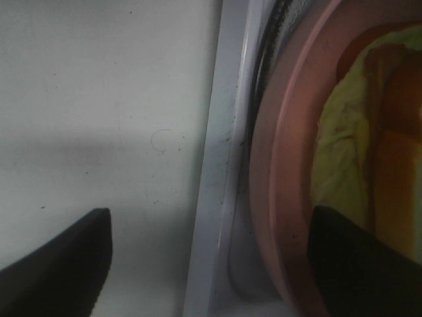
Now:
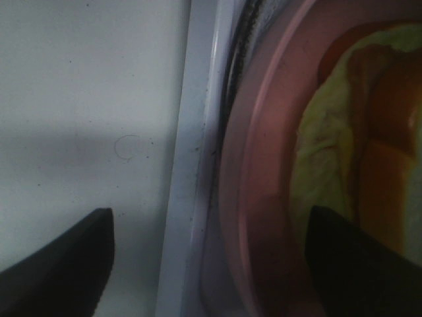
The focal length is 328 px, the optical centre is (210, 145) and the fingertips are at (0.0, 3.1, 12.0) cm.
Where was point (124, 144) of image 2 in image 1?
[159, 137]
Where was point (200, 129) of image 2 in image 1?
[230, 122]
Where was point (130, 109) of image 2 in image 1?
[165, 105]
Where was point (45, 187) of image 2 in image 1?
[91, 176]
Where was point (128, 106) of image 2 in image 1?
[164, 103]
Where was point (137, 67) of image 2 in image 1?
[172, 67]
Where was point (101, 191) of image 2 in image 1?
[138, 180]
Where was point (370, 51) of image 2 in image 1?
[385, 49]
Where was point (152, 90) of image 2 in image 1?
[185, 88]
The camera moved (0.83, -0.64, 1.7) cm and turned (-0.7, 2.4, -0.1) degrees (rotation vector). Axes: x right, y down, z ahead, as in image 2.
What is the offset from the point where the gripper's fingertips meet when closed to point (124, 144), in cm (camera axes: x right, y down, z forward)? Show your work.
In image 1: (159, 137)
Lens distortion: small
Without the rotation = (159, 137) rotated by (0.7, -2.4, 0.1) degrees = (145, 133)
Disparity in x = 145 - 124 = 21 px
Pixels from centre = 145 - 210 = -65 px
Depth = (focal length * move right - pixels from centre * move ahead) / disparity = (328 * 0.83 - (-65) * 1.7) / 21 = (272.24 - (-110.5)) / 21 = 382.74 / 21 = 18.2 cm
Right of the camera = (x - centre x) * depth / focal length = (124 - 210) * 18.2 / 328 = -4.8 cm
Down from the camera = (y - centre y) * depth / focal length = (144 - 145) * 18.2 / 328 = -0.1 cm
From the fingertips = (right, down, depth) - fingertips = (-4.8, -0.1, 18.2) - (0.0, 3.1, 12.0) = (-4.8, -3.2, 6.2) cm
If I closed now, would that point be between the fingertips? no
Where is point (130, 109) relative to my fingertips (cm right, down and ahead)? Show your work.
In image 1: (165, 105)
Lens distortion: small
Without the rotation = (165, 105) rotated by (0.7, -2.4, 0.1) degrees = (151, 101)
Disparity in x = 151 - 130 = 21 px
Pixels from centre = 151 - 210 = -59 px
Depth = (focal length * move right - pixels from centre * move ahead) / disparity = (328 * 0.83 - (-59) * 1.7) / 21 = (272.24 - (-100.3)) / 21 = 372.54 / 21 = 17.7 cm
Right of the camera = (x - centre x) * depth / focal length = (130 - 210) * 17.7 / 328 = -4.3 cm
Down from the camera = (y - centre y) * depth / focal length = (109 - 145) * 17.7 / 328 = -1.9 cm
From the fingertips = (right, down, depth) - fingertips = (-4.3, -1.9, 17.7) - (0.0, 3.1, 12.0) = (-4.3, -5.0, 5.7) cm
If I closed now, would that point be between the fingertips? no
